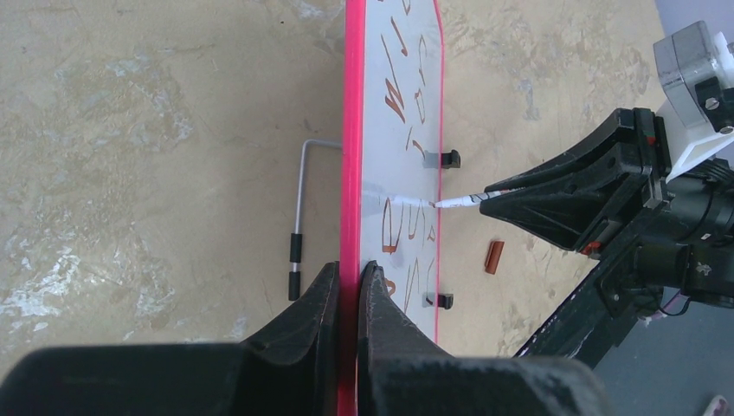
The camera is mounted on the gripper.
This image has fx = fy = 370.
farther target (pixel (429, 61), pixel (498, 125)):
pixel (498, 125)
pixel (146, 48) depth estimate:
0.292 meters
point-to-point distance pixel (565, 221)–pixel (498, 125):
0.205 meters
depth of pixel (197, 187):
0.310 meters
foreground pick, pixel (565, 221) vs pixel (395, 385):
pixel (395, 385)
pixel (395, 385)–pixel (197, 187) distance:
0.317 meters
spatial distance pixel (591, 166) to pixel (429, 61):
0.148 meters
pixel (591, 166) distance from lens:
0.251 meters
